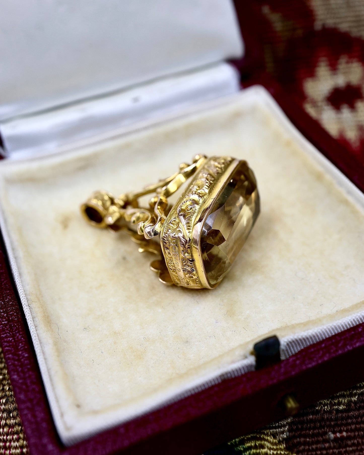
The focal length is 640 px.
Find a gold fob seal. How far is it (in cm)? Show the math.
Location: (187, 220)
Edges: (89, 223), (258, 209)
Size in pixels = √((258 - 89)² + (223 - 209)²) = 170 px
True size ≈ 3.4 cm
Depth = focal length × true size / size in pixels = 640 × 3.4 / 170 = 12.8 cm
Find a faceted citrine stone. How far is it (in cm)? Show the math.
Location: (229, 223)
Edges: (209, 284), (248, 167)
Size in pixels = √((248 - 209)² + (284 - 167)²) = 123 px
True size ≈ 2.4 cm
Depth = focal length × true size / size in pixels = 640 × 2.4 / 123 = 12.5 cm
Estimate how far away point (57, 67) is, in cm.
15.9
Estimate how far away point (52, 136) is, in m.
0.163
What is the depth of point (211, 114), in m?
0.165
